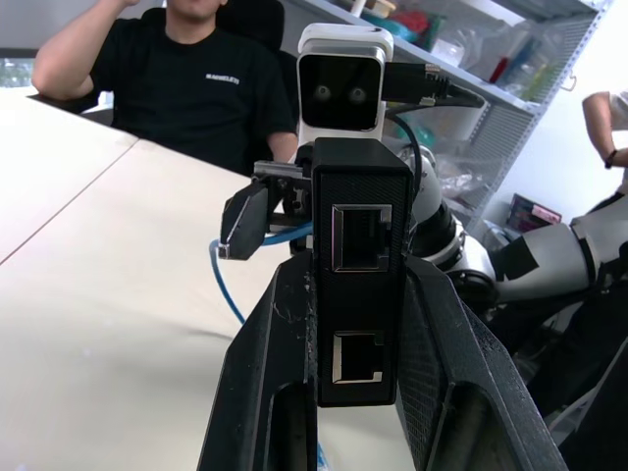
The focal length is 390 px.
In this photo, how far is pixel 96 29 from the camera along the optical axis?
29.64 inches

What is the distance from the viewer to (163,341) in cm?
31.1

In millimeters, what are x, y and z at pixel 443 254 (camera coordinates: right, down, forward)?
(105, 14, 315)

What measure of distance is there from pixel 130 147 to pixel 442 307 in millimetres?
621

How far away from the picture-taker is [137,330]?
31.1cm

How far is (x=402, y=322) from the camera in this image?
0.087m

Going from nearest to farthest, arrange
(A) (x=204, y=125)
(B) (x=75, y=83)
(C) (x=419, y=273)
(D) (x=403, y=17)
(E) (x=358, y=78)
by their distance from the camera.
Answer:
(C) (x=419, y=273) → (E) (x=358, y=78) → (B) (x=75, y=83) → (A) (x=204, y=125) → (D) (x=403, y=17)

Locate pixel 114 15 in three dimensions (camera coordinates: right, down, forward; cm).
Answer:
(-39.7, -44.5, 76.0)

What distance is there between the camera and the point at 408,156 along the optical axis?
26.6 centimetres

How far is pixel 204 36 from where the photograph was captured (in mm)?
952

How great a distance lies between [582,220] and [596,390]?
143 mm

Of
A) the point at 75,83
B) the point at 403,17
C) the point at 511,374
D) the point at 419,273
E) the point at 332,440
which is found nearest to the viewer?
the point at 511,374

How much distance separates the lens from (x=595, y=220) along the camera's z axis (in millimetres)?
331

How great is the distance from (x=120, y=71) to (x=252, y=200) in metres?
0.937

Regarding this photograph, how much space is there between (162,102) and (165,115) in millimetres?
30

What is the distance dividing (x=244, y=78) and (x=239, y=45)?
0.083 m

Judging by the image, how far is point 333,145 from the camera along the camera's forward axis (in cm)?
10.3

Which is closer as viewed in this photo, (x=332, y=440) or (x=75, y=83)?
(x=332, y=440)

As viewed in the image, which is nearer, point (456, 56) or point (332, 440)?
point (332, 440)

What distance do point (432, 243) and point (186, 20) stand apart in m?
0.896

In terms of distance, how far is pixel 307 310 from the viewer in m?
0.070

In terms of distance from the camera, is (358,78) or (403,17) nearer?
(358,78)

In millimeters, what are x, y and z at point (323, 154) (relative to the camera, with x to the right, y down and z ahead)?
(2, -20, 94)
